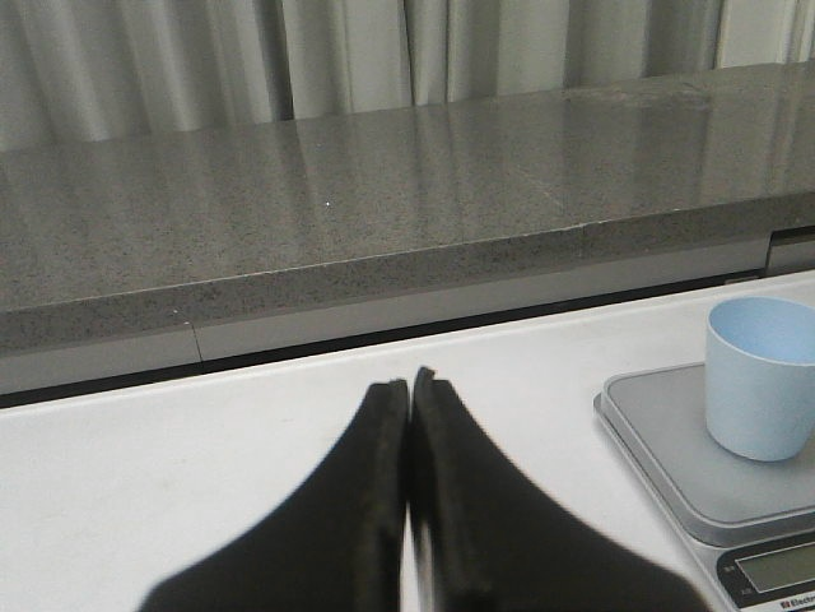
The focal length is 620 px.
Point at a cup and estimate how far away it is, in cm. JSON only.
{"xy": [762, 413], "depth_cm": 36.9}
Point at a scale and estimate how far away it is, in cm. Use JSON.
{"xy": [743, 513], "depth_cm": 35.8}
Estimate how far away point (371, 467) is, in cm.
8.3
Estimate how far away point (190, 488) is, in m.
0.45
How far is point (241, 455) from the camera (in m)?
0.48
